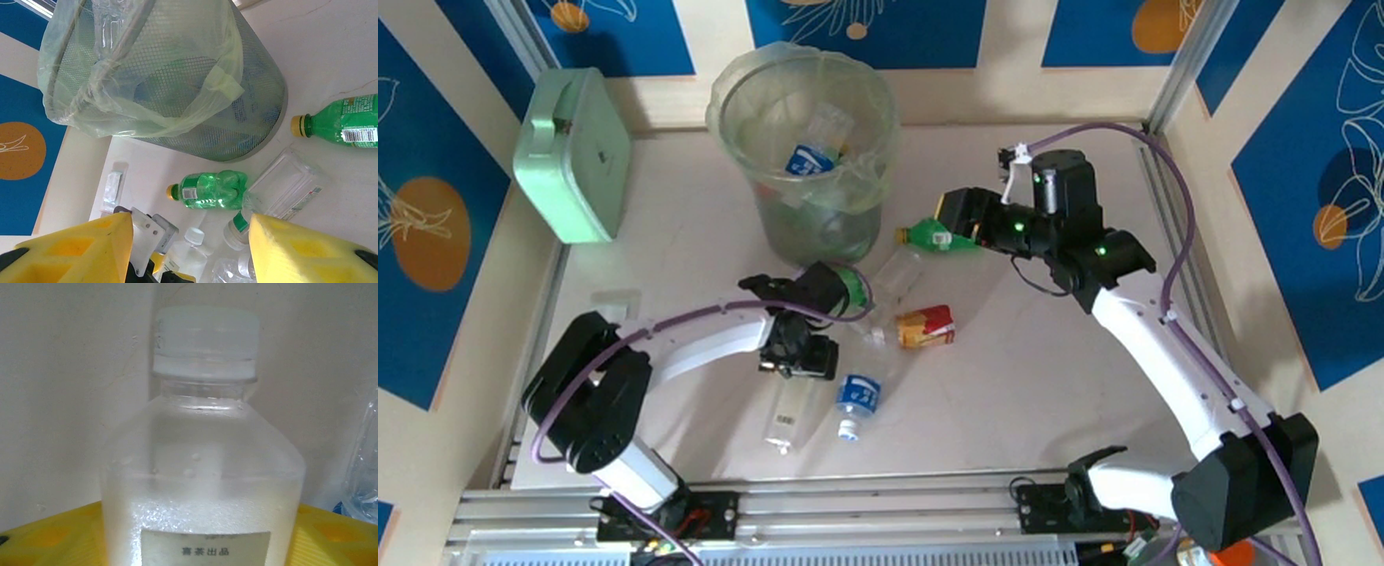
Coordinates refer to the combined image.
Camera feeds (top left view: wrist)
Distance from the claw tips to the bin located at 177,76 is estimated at 15 cm.
